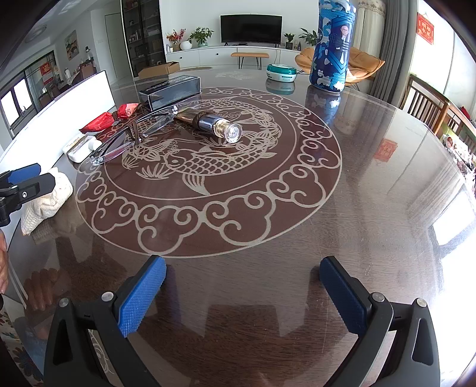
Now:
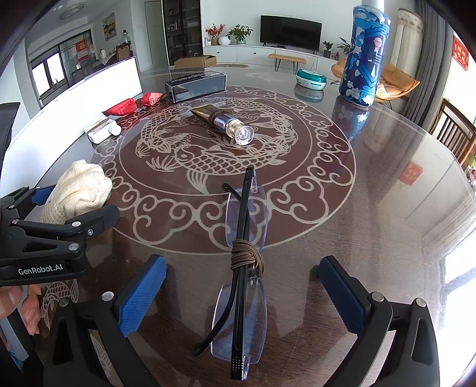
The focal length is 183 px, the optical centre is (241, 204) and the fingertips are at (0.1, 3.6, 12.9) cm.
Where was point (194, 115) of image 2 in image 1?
[175, 120]
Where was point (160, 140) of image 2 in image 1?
[146, 149]
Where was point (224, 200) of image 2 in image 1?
[226, 198]
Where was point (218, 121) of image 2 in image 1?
[203, 122]
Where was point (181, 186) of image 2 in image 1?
[179, 191]
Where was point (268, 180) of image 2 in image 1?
[264, 173]
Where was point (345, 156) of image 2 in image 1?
[328, 141]
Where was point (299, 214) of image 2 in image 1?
[300, 200]
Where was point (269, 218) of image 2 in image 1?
[274, 208]
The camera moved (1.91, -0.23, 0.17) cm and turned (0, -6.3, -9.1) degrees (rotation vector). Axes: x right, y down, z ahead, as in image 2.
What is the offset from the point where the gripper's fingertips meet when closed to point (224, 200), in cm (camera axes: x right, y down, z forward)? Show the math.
In image 1: (226, 198)
Lens distortion: small
Corrected for the turn = (226, 198) rotated by (0, 6.3, 9.1) degrees = (247, 197)
Shift in x = 247 − 224 = 23 px
Pixels from centre = 247 − 241 = 6 px
Depth = (focal length × move right − pixels from centre × move ahead) ÷ shift = (183 × 1.91 − 6 × 0.17) ÷ 23 = (349.53 − 1.02) ÷ 23 = 348.51 ÷ 23 = 15.2 cm
Right of the camera = (x − centre x) × depth ÷ focal length = (224 − 241) × 15.2 ÷ 183 = -1.4 cm
Down from the camera = (y − centre y) × depth ÷ focal length = (200 − 204) × 15.2 ÷ 183 = -0.3 cm
From the fingertips = (right, down, depth) − fingertips = (-1.4, -0.3, 15.2) − (0.1, 3.6, 12.9) = (-1.5, -3.9, 2.3) cm
Between the fingers? no
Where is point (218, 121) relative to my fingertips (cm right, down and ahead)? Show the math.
In image 1: (203, 122)
Lens distortion: small
Corrected for the turn = (203, 122) rotated by (0, 6.3, 9.1) degrees = (237, 120)
Shift in x = 237 − 218 = 19 px
Pixels from centre = 237 − 241 = -4 px
Depth = (focal length × move right − pixels from centre × move ahead) ÷ shift = (183 × 1.91 − (-4) × 0.17) ÷ 19 = (349.53 − (-0.68)) ÷ 19 = 350.21 ÷ 19 = 18.4 cm
Right of the camera ≈ -2.5 cm
Down from the camera ≈ -9.1 cm
From the fingertips = (right, down, depth) − fingertips = (-2.5, -9.1, 18.4) − (0.1, 3.6, 12.9) = (-2.6, -12.7, 5.5) cm
Between the fingers? no
